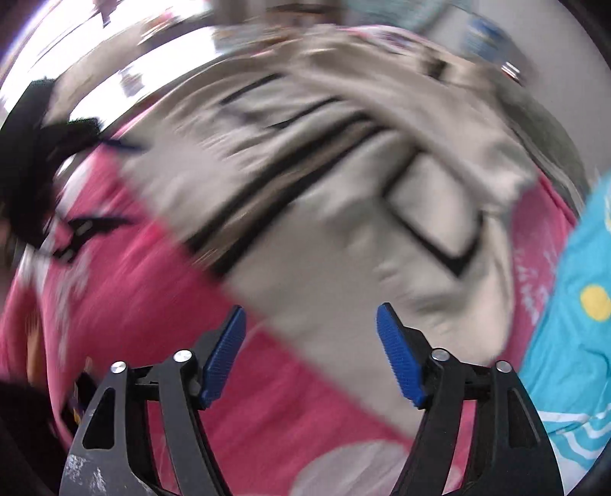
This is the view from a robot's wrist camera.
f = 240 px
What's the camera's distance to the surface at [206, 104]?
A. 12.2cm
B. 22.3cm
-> B
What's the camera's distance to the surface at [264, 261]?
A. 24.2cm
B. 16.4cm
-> B
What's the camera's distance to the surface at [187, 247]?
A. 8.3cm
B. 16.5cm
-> B
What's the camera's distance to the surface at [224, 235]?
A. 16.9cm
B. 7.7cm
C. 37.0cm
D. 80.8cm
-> A
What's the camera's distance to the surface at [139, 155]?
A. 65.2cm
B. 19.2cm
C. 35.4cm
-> B
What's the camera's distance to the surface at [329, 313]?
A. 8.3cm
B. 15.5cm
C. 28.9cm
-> B
